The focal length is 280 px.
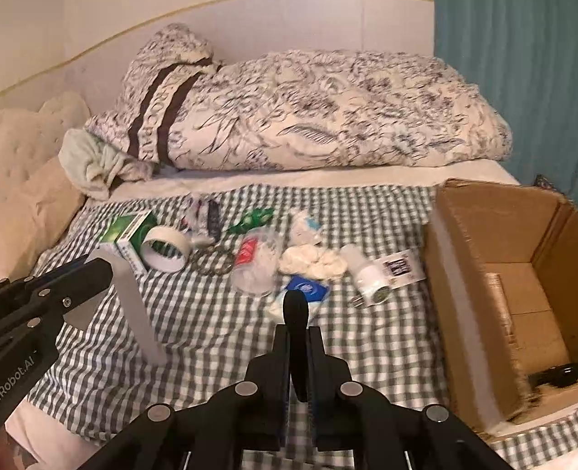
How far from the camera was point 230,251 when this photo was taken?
46.9cm

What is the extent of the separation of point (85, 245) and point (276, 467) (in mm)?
589

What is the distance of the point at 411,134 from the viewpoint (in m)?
0.60

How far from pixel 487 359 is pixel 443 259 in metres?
0.14

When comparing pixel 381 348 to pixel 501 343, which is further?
pixel 381 348

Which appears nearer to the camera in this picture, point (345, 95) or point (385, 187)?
point (385, 187)

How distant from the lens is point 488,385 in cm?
15.5

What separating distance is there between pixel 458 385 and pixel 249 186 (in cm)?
52.7

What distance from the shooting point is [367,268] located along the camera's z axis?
35.9 centimetres

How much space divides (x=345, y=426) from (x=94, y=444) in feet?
1.14

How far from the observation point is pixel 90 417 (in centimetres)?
23.1

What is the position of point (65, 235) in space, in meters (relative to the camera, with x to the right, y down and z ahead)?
(-0.597, -0.014, 0.578)

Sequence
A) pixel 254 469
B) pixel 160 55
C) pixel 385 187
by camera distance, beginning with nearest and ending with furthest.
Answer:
1. pixel 254 469
2. pixel 385 187
3. pixel 160 55

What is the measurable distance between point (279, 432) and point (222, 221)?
495 mm

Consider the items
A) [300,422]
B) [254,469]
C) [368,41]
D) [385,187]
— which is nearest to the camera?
[254,469]

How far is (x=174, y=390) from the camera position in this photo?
279mm

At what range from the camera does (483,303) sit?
0.18 m

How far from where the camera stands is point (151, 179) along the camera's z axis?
0.76 meters

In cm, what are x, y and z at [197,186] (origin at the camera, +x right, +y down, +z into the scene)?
(-23.1, -12.6, 68.1)

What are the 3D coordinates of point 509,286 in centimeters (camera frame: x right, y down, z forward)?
(33.7, 7.0, 32.8)

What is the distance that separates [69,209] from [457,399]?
0.92 metres

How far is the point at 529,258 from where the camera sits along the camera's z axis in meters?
0.34

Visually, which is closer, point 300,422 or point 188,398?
point 300,422
